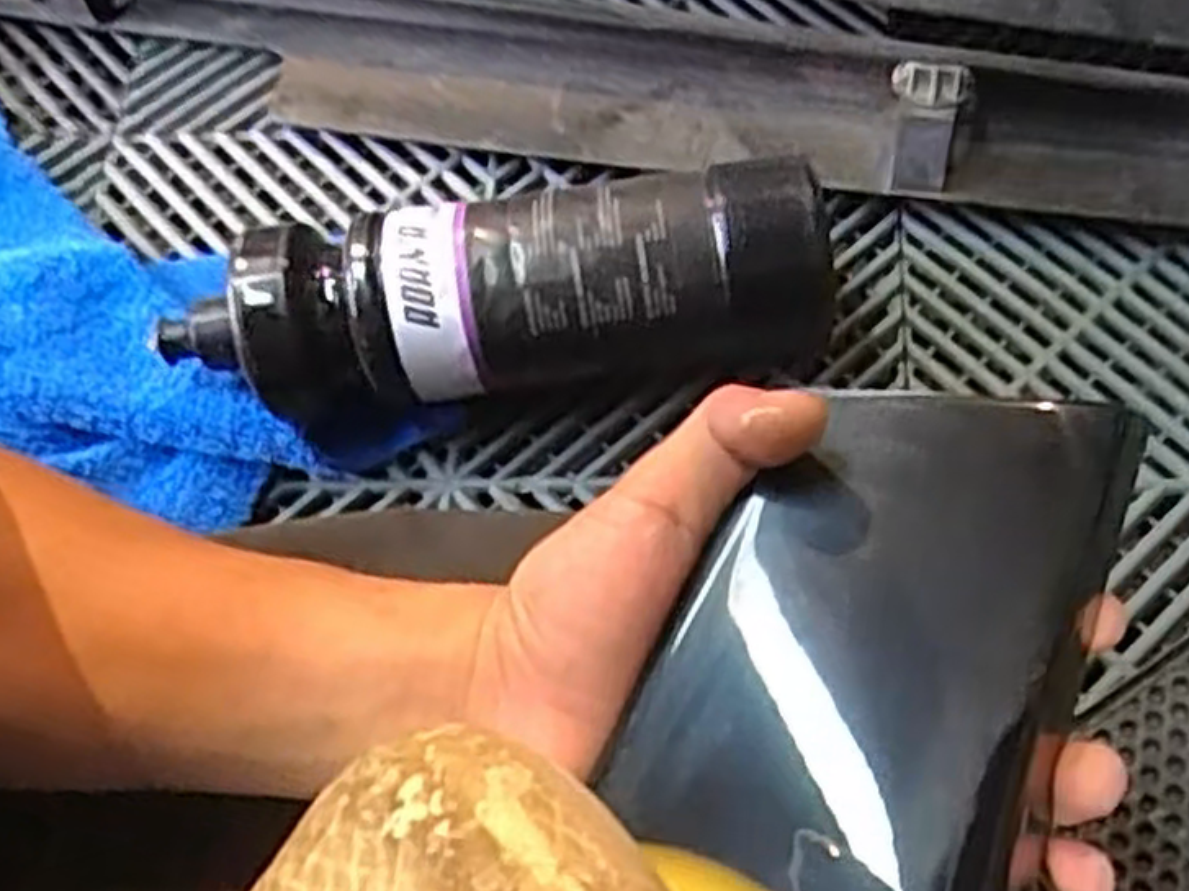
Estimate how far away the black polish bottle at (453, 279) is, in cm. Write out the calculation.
Edges: (154, 343), (832, 257)
Real span ≈ 29.1 cm
Span in pixels = √((832 − 154)² + (343 − 257)²) = 683 px
Focal length ≈ 1180 px
Depth = focal length × real span ÷ span in pixels = 1180 × 29.1 ÷ 683 = 50.3 cm
